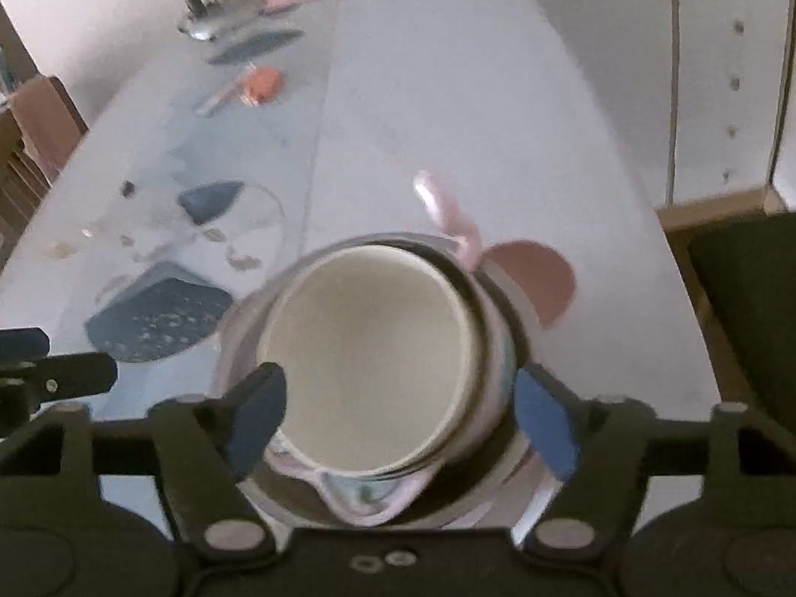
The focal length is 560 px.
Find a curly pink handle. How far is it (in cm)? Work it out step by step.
Pixel: (441, 204)
Edge pixels: (420, 172), (479, 261)
Apparent size = sqrt((479 - 420)^2 + (261 - 172)^2) = 107 px
Real size: about 5.6 cm
Distance from the camera = focal length * real size / apparent size = 560 * 5.6 / 107 = 29.3 cm
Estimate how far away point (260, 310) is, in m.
0.327
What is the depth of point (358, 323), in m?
0.280
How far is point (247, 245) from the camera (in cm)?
52.5
